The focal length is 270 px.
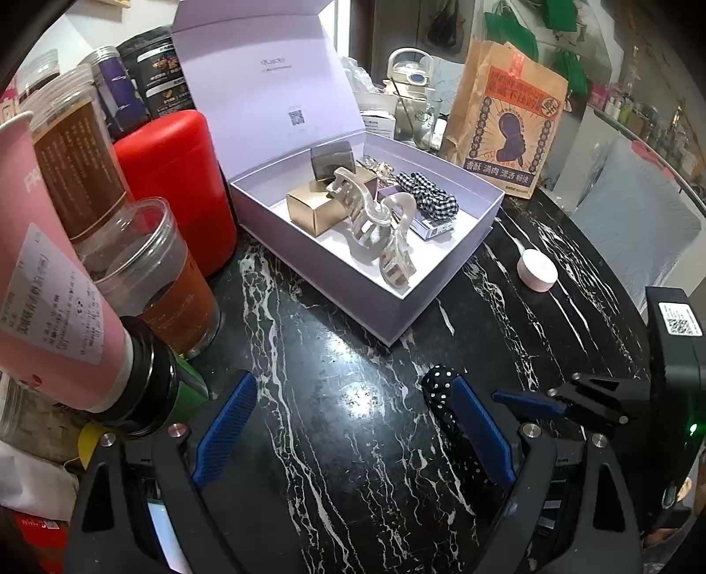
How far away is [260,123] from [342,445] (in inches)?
12.66

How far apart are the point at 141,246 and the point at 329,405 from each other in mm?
160

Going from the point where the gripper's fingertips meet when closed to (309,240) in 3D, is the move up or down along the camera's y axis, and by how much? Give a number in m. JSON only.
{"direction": "up", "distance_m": 0.078}

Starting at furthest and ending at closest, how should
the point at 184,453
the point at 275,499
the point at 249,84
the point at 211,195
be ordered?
the point at 249,84 → the point at 211,195 → the point at 275,499 → the point at 184,453

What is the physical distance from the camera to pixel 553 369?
19.5 centimetres

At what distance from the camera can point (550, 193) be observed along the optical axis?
4.170 feet

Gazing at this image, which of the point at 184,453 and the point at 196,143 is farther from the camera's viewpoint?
the point at 196,143

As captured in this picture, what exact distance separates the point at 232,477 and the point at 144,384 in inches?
3.54

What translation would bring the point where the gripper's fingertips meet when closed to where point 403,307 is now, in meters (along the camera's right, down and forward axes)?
(0.034, -0.029, 0.047)

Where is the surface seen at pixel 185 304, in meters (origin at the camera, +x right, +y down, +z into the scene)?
(-0.114, 0.004, 0.161)

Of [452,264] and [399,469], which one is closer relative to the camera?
[399,469]

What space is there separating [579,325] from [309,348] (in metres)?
0.288

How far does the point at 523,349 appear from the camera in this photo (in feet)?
0.683

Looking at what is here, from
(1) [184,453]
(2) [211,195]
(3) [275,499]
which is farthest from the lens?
(2) [211,195]

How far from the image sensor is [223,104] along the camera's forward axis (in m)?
0.210

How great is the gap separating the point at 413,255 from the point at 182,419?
0.244 meters

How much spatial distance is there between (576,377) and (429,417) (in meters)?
0.118

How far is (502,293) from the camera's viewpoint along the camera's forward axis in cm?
24.6

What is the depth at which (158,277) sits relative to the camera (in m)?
0.133

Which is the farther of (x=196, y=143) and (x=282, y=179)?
(x=282, y=179)

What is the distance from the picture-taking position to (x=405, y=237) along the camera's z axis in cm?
23.6

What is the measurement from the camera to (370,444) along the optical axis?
0.540ft

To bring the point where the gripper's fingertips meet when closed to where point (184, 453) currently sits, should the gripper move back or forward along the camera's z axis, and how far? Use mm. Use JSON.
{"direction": "back", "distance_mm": 70}

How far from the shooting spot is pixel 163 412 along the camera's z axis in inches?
4.56

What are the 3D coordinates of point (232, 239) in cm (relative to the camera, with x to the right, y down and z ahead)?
(-12.2, -6.1, 25.3)

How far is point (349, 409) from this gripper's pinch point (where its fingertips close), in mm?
64

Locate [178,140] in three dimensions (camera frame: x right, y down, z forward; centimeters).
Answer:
(-12.6, -11.5, 14.2)
